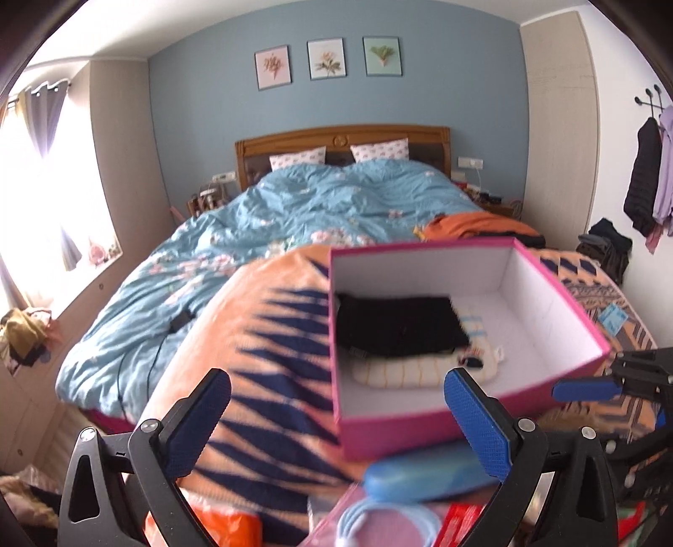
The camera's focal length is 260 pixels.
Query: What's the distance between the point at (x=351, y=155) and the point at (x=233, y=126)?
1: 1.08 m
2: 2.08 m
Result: 1
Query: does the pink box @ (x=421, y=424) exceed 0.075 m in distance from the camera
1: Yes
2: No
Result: 1
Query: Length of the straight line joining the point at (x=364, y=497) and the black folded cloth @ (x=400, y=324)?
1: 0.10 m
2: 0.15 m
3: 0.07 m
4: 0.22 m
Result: 4
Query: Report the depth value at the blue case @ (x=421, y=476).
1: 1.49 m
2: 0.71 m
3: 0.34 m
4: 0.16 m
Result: 4
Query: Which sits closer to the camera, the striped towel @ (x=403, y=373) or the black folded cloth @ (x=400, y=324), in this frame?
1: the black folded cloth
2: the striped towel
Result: 2
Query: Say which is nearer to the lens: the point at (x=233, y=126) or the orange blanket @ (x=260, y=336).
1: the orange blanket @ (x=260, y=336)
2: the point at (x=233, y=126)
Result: 1
